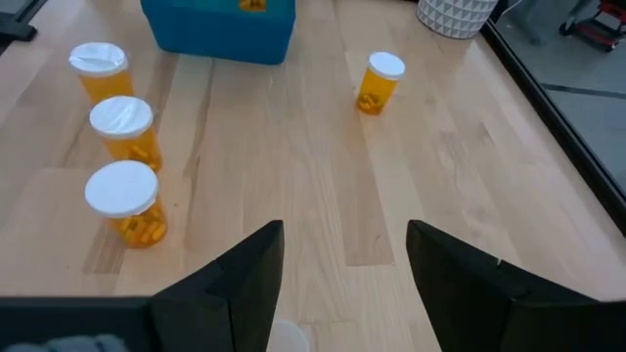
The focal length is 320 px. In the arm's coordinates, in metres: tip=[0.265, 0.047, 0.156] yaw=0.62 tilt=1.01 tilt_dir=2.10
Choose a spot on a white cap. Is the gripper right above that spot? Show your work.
White cap: at (122, 185)
Where the gripper would land: (294, 333)
Offset right in the image ≈ -0.130 m
Offset up in the image ≈ 0.077 m
Image right, in the arm's axes = (cos(yaw), sin(yaw)) = (cos(0.62), sin(0.62)) = (0.814, 0.581)
Image up, in the arm's axes = (-sin(yaw), cos(yaw)) = (-0.581, 0.814)
Move = offset right * image right + offset up * image up = -0.130 * (0.814, 0.581) + 0.077 * (-0.581, 0.814) = (-0.151, -0.013) m
Goal = tip + move = (0.265, 0.047) + (-0.151, -0.013) = (0.114, 0.034) m
Distance to move = sqrt((-0.151)^2 + (-0.013)^2) = 0.152 m
Lined up (within 0.02 m)? 0.152 >= 0.02, so no
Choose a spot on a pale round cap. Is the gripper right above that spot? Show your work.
Pale round cap: at (99, 60)
Where the gripper would land: (294, 333)
Offset right in the image ≈ -0.196 m
Offset up in the image ≈ 0.207 m
Image right, in the arm's axes = (cos(yaw), sin(yaw)) = (cos(0.62), sin(0.62)) = (0.814, 0.581)
Image up, in the arm's axes = (-sin(yaw), cos(yaw)) = (-0.581, 0.814)
Move = offset right * image right + offset up * image up = -0.196 * (0.814, 0.581) + 0.207 * (-0.581, 0.814) = (-0.280, 0.055) m
Goal = tip + move = (0.265, 0.047) + (-0.280, 0.055) = (-0.015, 0.102) m
Distance to move = sqrt((-0.280)^2 + 0.055^2) = 0.285 m
Lined up (within 0.02 m)? 0.285 >= 0.02, so no
